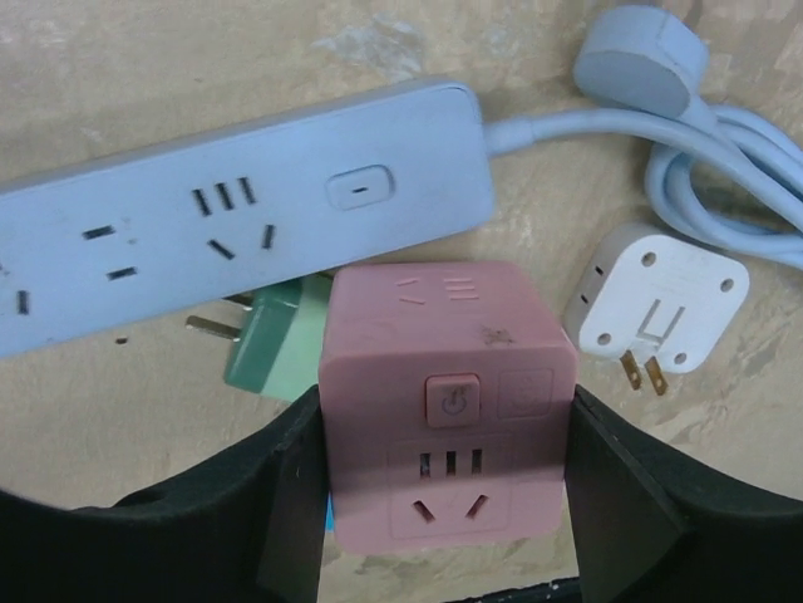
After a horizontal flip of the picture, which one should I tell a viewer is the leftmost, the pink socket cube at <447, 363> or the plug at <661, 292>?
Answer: the plug
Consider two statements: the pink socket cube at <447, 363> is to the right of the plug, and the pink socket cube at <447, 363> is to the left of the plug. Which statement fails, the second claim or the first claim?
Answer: the first claim
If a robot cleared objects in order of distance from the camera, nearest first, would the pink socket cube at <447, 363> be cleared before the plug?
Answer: yes
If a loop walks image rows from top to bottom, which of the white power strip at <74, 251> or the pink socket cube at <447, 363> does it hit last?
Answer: the pink socket cube
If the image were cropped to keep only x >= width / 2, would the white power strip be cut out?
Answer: yes
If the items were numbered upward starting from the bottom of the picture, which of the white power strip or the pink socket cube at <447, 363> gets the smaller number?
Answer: the pink socket cube
